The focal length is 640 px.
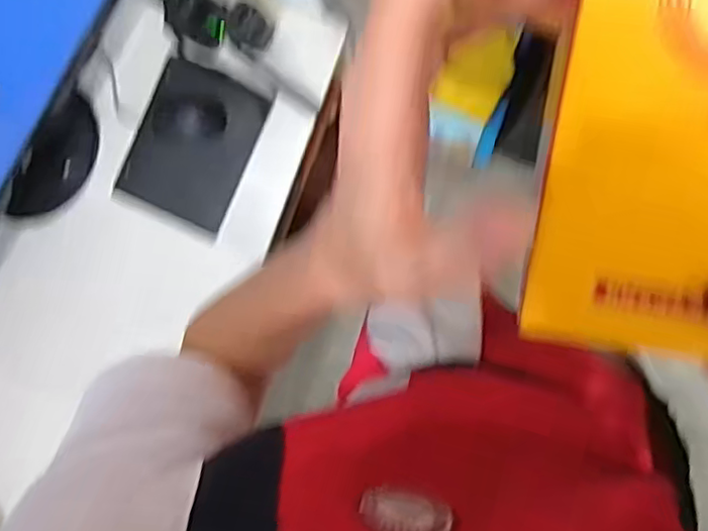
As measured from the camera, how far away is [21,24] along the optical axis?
2.002 feet

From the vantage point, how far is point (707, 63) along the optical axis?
178 mm

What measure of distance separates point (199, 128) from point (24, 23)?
24.2 cm

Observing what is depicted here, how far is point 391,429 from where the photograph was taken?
38.5 centimetres

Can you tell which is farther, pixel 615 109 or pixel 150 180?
pixel 150 180

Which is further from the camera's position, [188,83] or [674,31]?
[188,83]

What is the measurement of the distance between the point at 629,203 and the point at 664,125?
0.117 ft

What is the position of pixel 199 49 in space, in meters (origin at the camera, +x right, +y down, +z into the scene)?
(-0.183, -0.258, 0.740)

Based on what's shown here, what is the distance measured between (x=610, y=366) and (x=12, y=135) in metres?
0.663

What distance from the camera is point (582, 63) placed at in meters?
0.190

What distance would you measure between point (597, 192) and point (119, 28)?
2.363ft

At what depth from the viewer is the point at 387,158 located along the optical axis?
0.200 metres

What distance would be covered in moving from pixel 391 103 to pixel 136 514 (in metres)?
0.198

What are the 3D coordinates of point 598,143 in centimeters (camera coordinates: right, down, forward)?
(8.2, -4.1, 21.1)

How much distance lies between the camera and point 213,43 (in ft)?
2.455

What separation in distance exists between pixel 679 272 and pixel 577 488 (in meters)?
0.180

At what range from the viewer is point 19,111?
0.682 meters

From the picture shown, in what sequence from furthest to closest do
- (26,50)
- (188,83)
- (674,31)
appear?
(188,83) > (26,50) > (674,31)

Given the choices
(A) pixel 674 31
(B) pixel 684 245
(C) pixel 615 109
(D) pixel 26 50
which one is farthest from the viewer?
(D) pixel 26 50

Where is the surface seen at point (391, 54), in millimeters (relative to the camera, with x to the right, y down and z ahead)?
(11, -61, 178)

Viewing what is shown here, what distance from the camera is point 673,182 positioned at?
0.214 m

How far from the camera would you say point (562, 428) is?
1.465ft
